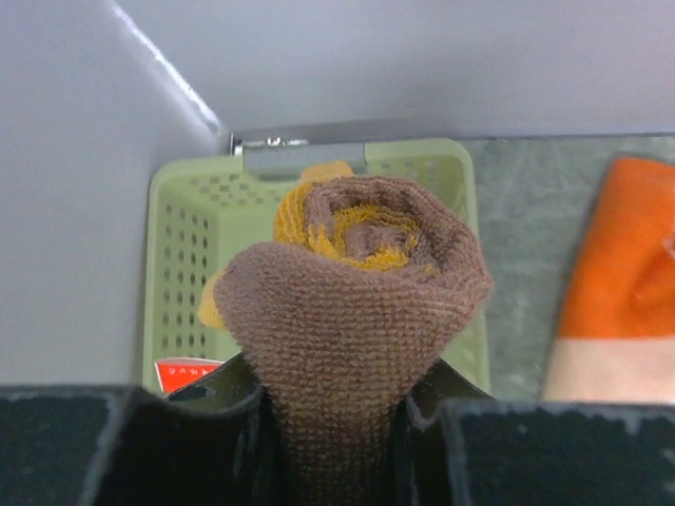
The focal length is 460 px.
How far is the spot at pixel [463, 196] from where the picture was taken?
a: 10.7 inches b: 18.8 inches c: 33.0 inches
a
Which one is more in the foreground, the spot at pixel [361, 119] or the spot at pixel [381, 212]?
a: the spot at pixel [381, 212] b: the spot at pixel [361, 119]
a
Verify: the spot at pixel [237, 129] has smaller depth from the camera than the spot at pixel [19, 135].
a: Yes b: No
b
